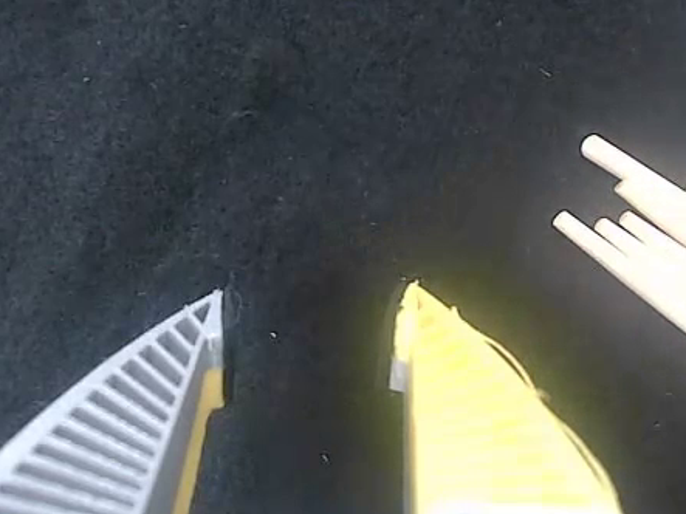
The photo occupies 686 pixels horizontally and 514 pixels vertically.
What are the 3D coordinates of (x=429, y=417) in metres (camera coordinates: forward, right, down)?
(0.104, 0.012, 0.023)

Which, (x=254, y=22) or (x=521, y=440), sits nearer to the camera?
(x=521, y=440)

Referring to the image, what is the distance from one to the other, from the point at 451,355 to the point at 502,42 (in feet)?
0.282

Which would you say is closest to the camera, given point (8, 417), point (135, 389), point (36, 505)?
point (36, 505)

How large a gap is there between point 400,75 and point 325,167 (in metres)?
0.029

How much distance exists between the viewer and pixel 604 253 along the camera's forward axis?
0.556 ft

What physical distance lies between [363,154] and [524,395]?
0.239ft

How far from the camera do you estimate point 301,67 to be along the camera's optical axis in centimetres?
16.1

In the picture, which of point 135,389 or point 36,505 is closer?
point 36,505

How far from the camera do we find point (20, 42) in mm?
151

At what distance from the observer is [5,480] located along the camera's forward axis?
0.285 feet

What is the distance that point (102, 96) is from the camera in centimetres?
15.3

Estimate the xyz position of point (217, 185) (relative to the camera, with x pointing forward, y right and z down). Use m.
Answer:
(0.156, -0.028, -0.016)

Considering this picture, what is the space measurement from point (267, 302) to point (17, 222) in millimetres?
57

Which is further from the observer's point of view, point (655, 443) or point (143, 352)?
point (655, 443)

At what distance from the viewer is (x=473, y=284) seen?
16.4 cm

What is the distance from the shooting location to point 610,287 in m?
0.169

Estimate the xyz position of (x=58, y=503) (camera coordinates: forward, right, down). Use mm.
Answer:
(85, -34, 29)

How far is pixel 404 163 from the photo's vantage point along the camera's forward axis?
0.163 m

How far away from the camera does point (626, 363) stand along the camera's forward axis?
0.169 m

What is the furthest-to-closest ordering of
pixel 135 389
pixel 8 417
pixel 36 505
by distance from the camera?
pixel 8 417, pixel 135 389, pixel 36 505

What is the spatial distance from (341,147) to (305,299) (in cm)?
3.6

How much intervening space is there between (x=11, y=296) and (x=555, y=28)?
0.139m
